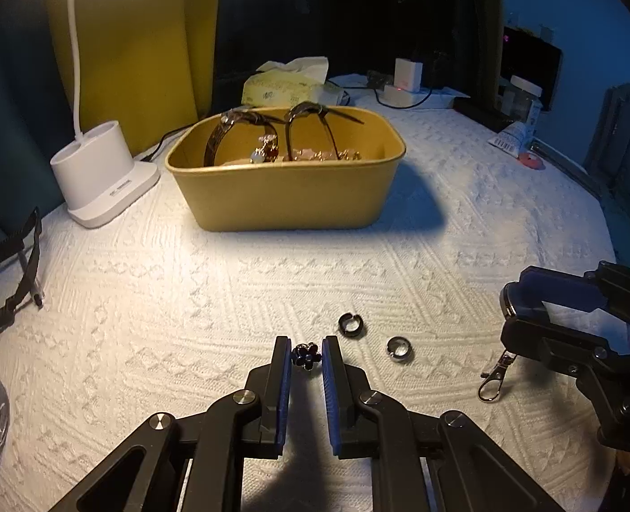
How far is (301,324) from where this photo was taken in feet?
0.465

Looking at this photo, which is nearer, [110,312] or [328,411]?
[328,411]

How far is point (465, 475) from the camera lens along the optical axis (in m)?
0.042

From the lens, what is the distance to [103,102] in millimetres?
223

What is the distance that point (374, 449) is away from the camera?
0.205ft

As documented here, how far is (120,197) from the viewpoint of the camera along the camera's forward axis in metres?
0.212

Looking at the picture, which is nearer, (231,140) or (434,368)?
(434,368)

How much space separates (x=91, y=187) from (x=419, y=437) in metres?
0.320

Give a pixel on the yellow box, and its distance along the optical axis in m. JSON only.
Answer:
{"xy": [291, 193], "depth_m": 0.164}

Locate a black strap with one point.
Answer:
[3, 274]

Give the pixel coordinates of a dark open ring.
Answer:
(350, 324)

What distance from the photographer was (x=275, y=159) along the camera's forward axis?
209mm

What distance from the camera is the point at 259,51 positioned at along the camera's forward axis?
0.418 m

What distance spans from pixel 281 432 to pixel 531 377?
144 millimetres

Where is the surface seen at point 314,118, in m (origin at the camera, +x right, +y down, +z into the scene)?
(0.000, -0.125, 0.231)

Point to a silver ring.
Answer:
(398,348)

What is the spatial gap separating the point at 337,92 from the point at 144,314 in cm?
35.9

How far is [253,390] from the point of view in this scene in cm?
8.3

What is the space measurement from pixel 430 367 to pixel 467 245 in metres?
0.103

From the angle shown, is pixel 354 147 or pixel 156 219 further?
pixel 354 147

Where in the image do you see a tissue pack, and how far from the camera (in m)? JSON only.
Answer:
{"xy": [291, 86], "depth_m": 0.306}

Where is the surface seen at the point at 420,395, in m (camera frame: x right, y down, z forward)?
(0.051, 0.066, 0.114)
